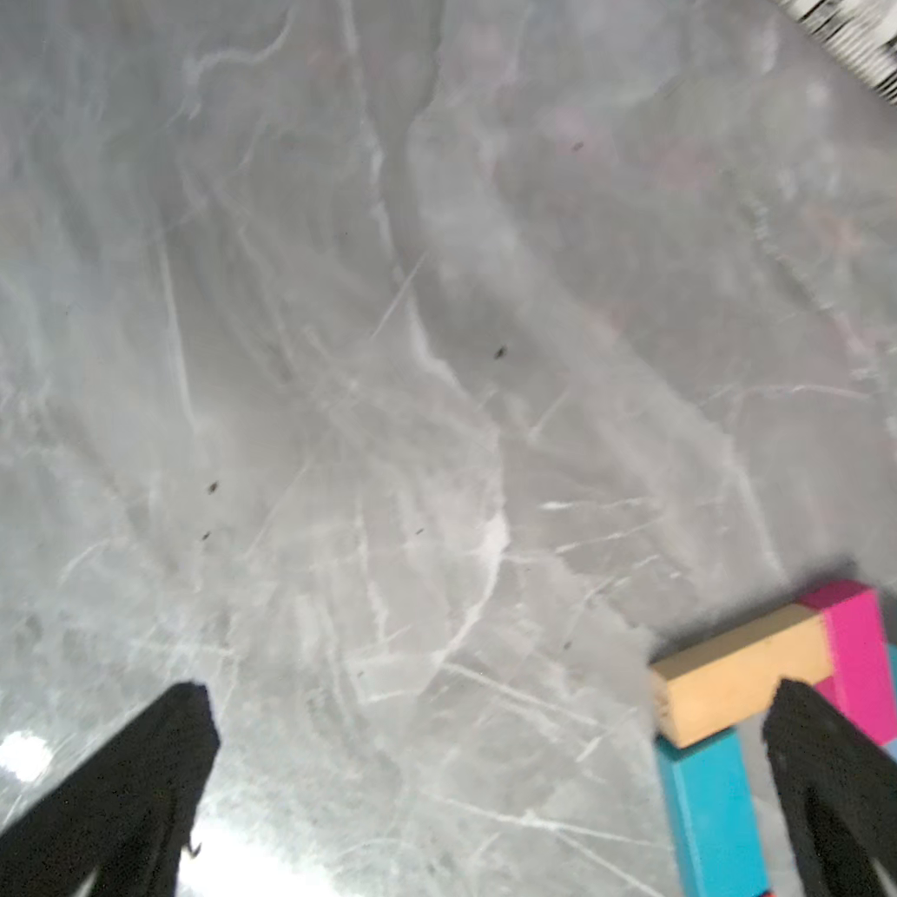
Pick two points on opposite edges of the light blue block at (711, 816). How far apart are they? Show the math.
Actual size ≈ 3.3 cm
Opposite edges: (671, 825), (753, 808)
Apparent size = √((753 - 671)² + (825 - 808)²) = 84 px
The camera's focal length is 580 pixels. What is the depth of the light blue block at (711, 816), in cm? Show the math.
Distance = focal length · actual size / apparent size = 580 · 3.3 / 84 = 22.8 cm
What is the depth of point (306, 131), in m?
0.198
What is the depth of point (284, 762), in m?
0.187
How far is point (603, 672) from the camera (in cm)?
22.2
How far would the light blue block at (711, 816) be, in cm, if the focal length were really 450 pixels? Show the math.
Distance = focal length · actual size / apparent size = 450 · 3.3 / 84 = 17.7 cm
